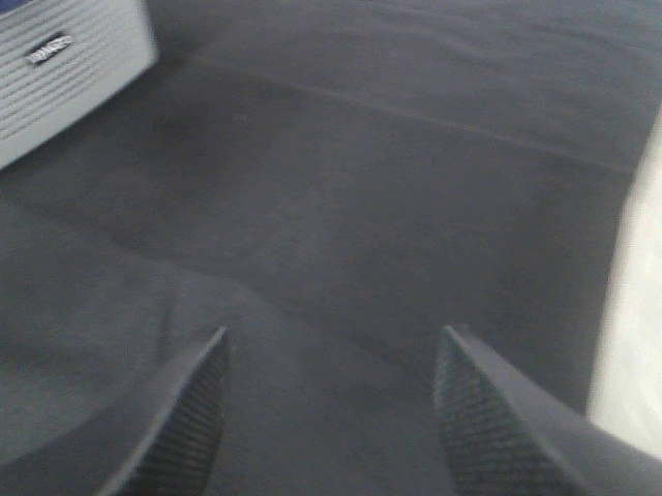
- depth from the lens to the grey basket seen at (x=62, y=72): 52 centimeters
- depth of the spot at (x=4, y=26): 45 centimeters
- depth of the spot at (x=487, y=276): 45 centimeters
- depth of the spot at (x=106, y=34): 56 centimeters
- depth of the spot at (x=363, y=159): 54 centimeters
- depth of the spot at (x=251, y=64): 65 centimeters
